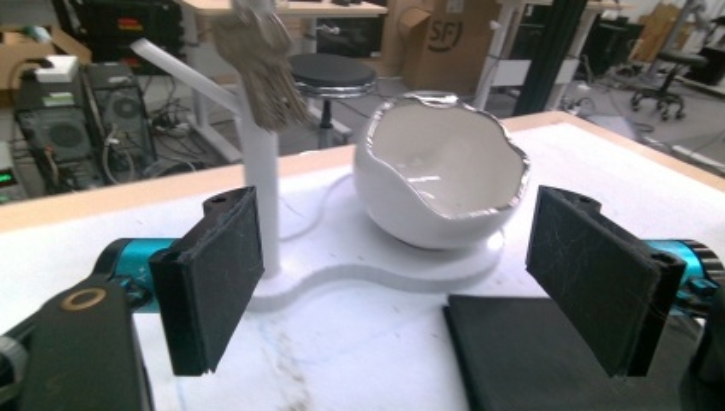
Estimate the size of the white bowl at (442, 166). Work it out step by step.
Actual size ~ 12.2 cm
Edges: (363, 132), (510, 213)
Size in pixels = sqrt((510 - 363)**2 + (213 - 132)**2) = 168 px
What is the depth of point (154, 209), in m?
0.329
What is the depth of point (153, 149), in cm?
150.8
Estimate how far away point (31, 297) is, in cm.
24.2
